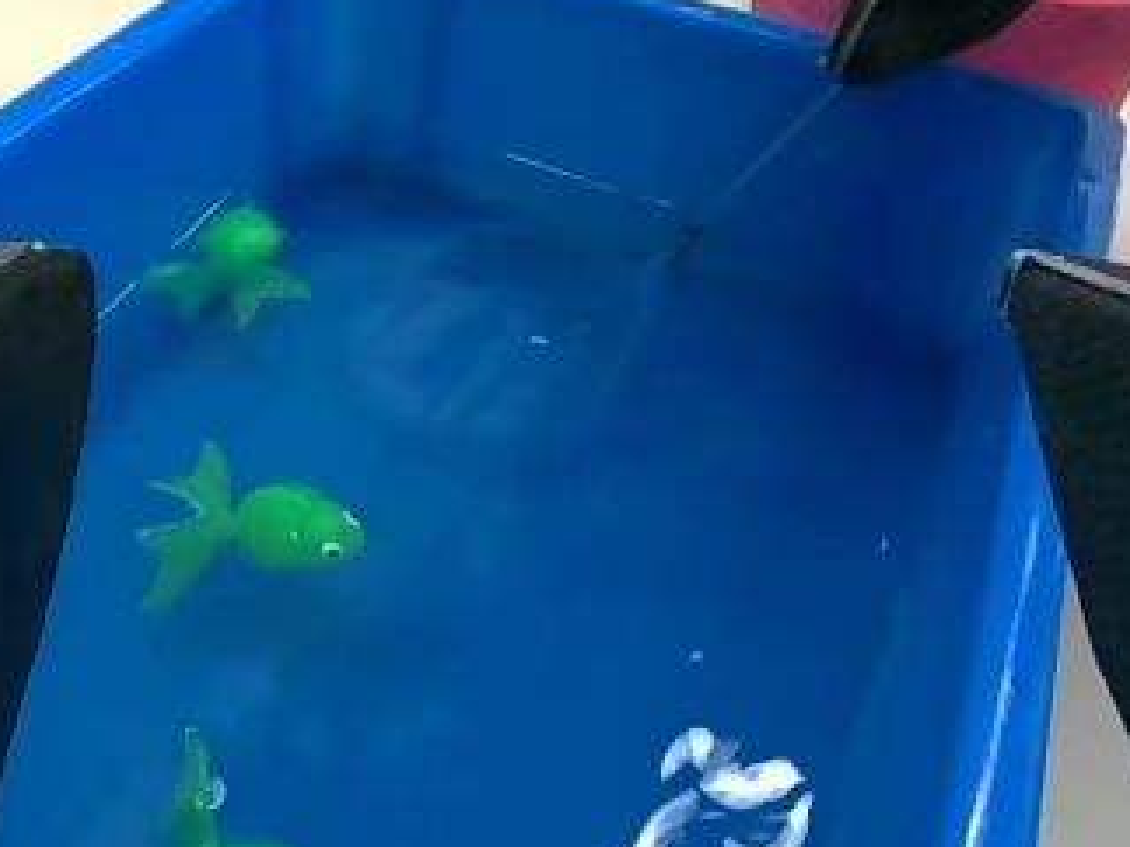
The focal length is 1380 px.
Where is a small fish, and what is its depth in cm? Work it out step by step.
Location: (281, 523)
Endpoints: (137, 538), (316, 490)
Size in the image = √((316 - 137)² + (538 - 490)²) = 185 px
Actual size ≈ 3.5 cm
Distance from the camera = focal length · actual size / size in the image = 1380 · 3.5 / 185 = 26.1 cm
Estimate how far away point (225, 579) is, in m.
0.25
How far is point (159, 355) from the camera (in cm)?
30.6
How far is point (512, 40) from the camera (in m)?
0.32
